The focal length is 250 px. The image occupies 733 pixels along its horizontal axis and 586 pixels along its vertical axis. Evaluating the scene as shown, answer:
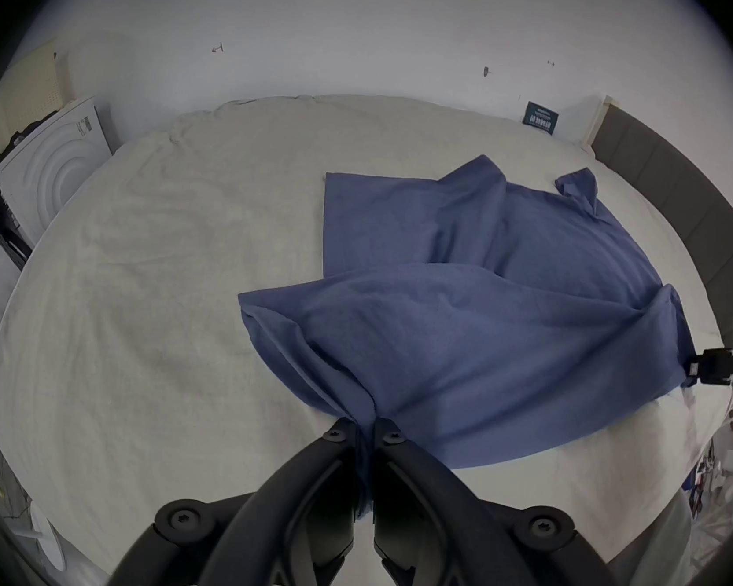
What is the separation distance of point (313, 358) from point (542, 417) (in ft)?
0.549

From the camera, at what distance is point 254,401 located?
5.78 inches

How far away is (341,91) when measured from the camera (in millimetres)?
720

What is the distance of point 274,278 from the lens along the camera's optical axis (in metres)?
0.202

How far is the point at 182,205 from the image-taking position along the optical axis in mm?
262

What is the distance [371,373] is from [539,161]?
62.7cm

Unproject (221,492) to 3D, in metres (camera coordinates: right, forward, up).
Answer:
(-0.095, 0.109, -0.127)

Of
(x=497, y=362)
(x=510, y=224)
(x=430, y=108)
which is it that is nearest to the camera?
(x=497, y=362)

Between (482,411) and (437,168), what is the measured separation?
331 millimetres

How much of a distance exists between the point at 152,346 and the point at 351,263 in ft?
0.624

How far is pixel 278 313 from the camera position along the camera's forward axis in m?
0.170

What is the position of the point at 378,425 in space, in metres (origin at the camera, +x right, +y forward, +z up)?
(0.005, 0.096, -0.056)

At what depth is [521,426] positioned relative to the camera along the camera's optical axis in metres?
0.136

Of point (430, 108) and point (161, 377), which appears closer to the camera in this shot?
point (161, 377)

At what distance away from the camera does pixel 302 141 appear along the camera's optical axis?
1.239 feet

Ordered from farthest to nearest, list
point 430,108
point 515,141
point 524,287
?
point 430,108
point 515,141
point 524,287

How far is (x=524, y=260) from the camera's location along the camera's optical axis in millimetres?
231

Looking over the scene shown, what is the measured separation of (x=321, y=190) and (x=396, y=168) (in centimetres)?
11.8

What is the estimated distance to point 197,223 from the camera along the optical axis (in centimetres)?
24.1

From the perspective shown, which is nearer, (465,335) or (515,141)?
(465,335)

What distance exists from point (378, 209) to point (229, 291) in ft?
0.550

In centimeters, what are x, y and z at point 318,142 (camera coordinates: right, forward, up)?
(-8.0, 37.4, 25.7)

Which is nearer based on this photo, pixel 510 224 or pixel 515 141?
pixel 510 224
